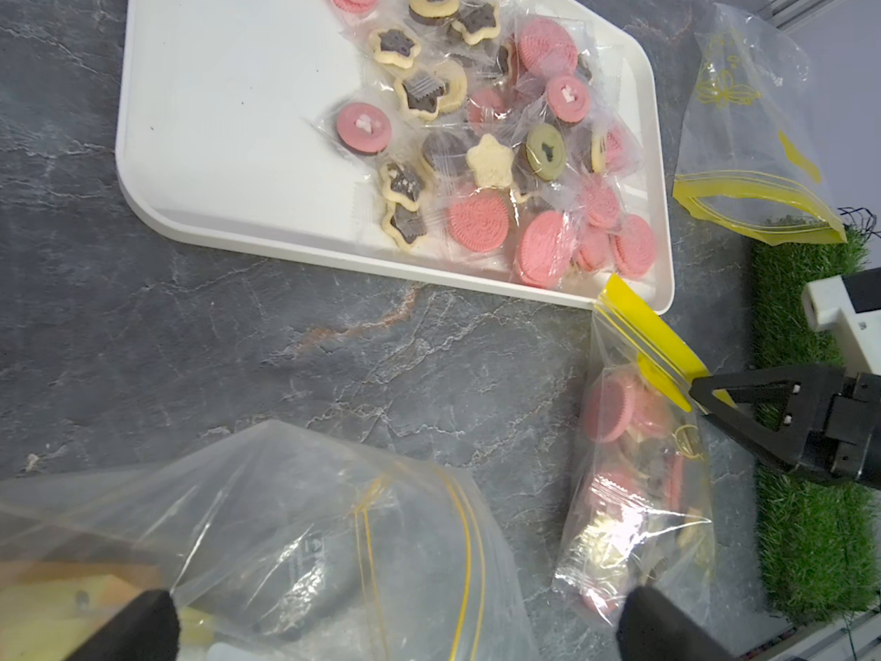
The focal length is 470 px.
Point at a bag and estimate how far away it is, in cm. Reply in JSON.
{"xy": [748, 174], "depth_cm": 42.0}
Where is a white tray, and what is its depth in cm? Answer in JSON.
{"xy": [239, 54], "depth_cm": 24.2}
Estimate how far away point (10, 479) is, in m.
0.181
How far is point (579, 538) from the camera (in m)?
0.302
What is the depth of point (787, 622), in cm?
44.9
